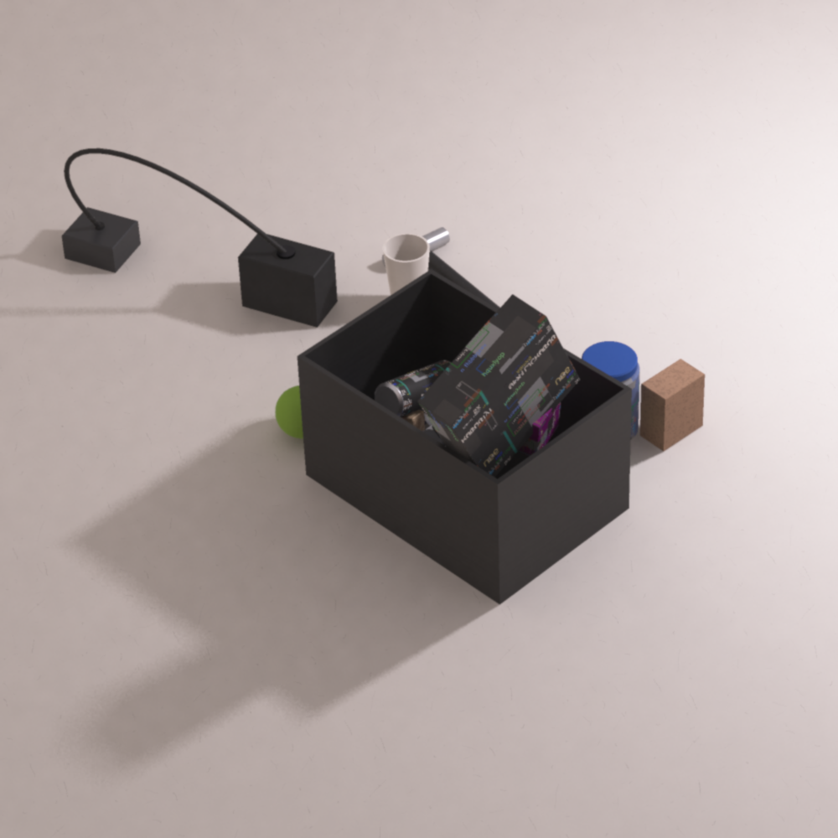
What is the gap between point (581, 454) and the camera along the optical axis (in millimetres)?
3953

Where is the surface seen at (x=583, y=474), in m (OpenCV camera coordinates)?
(0.222, 0.075, 3.980)

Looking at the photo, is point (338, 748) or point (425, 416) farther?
point (425, 416)

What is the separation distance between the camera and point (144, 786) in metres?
3.754

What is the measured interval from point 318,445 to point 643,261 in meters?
0.692

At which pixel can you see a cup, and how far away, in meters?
(405,259), 4.440 meters

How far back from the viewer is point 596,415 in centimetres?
393.3

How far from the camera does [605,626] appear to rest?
3.942 meters

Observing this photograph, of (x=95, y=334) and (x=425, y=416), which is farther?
(x=95, y=334)

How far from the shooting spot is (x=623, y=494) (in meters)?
4.085

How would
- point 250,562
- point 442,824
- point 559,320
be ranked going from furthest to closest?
1. point 559,320
2. point 250,562
3. point 442,824

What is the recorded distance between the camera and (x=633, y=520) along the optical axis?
4094 mm

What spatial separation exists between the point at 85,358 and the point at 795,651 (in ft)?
3.869

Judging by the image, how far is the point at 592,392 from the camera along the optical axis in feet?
13.206

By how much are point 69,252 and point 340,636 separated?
3.057ft

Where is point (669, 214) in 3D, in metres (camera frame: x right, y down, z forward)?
(0.390, -0.318, 4.612)

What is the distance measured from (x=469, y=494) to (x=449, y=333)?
0.385 metres

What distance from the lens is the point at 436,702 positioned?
151.47 inches
